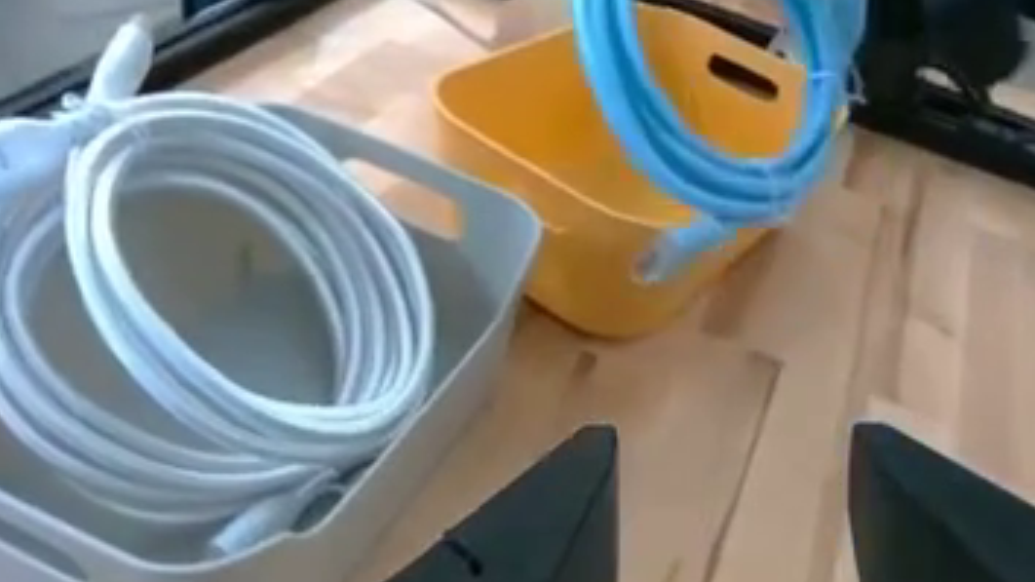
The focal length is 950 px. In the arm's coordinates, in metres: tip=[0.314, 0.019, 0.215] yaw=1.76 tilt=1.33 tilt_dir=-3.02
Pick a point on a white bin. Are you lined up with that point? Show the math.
White bin: pixel (89, 577)
Going straight down, the gripper lands: below the picture
Offset right in the picture ~ -0.118 m
Offset up in the picture ~ 0.076 m
Picture right, in the arm's axes = (cos(yaw), sin(yaw)) = (cos(1.76), sin(1.76)) = (-0.188, 0.982)
Picture up, in the arm's axes = (-sin(yaw), cos(yaw)) = (-0.982, -0.188)
Move = offset right * picture right + offset up * picture up = -0.118 * (-0.188, 0.982) + 0.076 * (-0.982, -0.188) = (-0.052, -0.130) m
New position = tip + move = (0.314, 0.019) + (-0.052, -0.130) = (0.262, -0.111) m
Distance to move = sqrt((-0.052)**2 + (-0.130)**2) = 0.140 m
Lined up (within 0.02 m)? 0.140 >= 0.02, so no
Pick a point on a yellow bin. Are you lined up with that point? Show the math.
Yellow bin: pixel (594, 214)
Going straight down, the gripper lands: below the picture
Offset right in the picture ~ -0.004 m
Offset up in the picture ~ 0.261 m
Picture right, in the arm's axes = (cos(yaw), sin(yaw)) = (cos(1.76), sin(1.76)) = (-0.188, 0.982)
Picture up, in the arm's axes = (-sin(yaw), cos(yaw)) = (-0.982, -0.188)
Move = offset right * picture right + offset up * picture up = -0.004 * (-0.188, 0.982) + 0.261 * (-0.982, -0.188) = (-0.256, -0.053) m
New position = tip + move = (0.314, 0.019) + (-0.256, -0.053) = (0.058, -0.034) m
Distance to move = sqrt((-0.256)**2 + (-0.053)**2) = 0.261 m
Lined up (within 0.02 m)? 0.261 >= 0.02, so no
